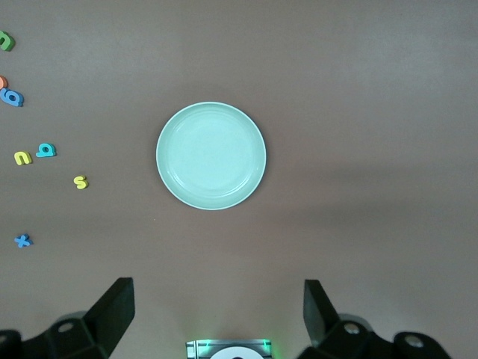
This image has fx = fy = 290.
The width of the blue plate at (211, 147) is 19.8 cm.
